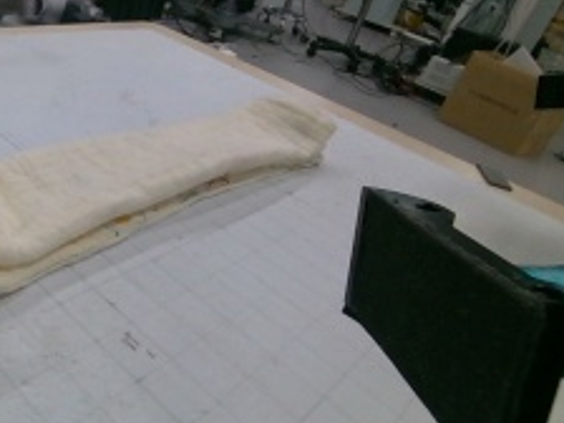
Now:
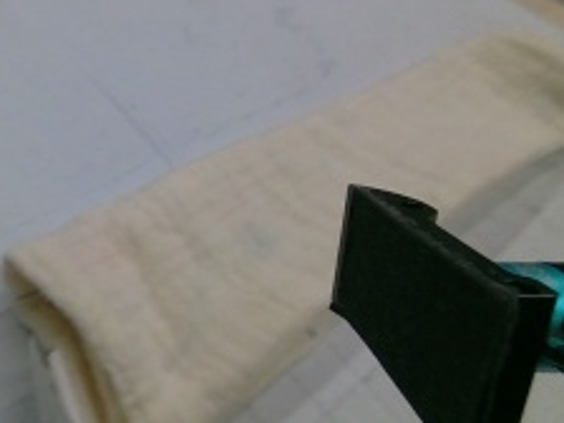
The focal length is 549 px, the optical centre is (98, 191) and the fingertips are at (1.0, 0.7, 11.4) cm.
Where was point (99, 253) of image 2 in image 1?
out of view
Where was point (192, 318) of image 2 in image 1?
[31, 212]
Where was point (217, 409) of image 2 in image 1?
[44, 245]
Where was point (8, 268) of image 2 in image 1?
out of view
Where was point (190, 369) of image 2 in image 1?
[29, 233]
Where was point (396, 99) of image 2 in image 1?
[189, 127]
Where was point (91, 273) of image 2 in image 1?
out of view
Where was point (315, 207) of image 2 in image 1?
[120, 167]
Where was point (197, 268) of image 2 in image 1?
[37, 191]
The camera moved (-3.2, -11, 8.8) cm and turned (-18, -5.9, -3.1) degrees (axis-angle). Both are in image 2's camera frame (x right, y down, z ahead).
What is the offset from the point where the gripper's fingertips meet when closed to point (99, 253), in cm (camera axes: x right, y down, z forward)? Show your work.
In image 1: out of view, so can't triangulate
Depth ≈ 16.8 cm
Right of the camera = (x − centre x) × depth ÷ focal length = (99 − 98) × 16.8 ÷ 549 = 0.0 cm
Down from the camera = (y − centre y) × depth ÷ focal length = (253 − 191) × 16.8 ÷ 549 = 1.9 cm
Offset = (right, down, depth) − fingertips = (0.0, 1.9, 16.8) − (1.0, 0.7, 11.4) = (-1.0, 1.2, 5.4) cm
Between the fingers? no
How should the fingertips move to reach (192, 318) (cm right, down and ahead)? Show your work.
In image 1: (31, 212)
Lens distortion: small
Corrected for the turn = (31, 212) rotated by (18, 5.9, 3.1) degrees = (91, 34)
Shift in y = 34 − 318 = -284 px
Pixels from centre = 34 − 191 = -157 px
Depth = (focal length × move down − pixels from centre × move ahead) ÷ shift = (549 × (-11) − (-157) × 8.8) ÷ (-284) = (-6039 − (-1381.6)) ÷ (-284) = -4657.4 ÷ (-284) = 16.4 cm
Right of the camera = (x − centre x) × depth ÷ focal length = (192 − 98) × 16.4 ÷ 549 = 2.8 cm
Down from the camera = (y − centre y) × depth ÷ focal length = (318 − 191) × 16.4 ÷ 549 = 3.8 cm
Offset = (right, down, depth) − fingertips = (2.8, 3.8, 16.4) − (1.0, 0.7, 11.4) = (1.8, 3.1, 5.0) cm
Between the fingers? no
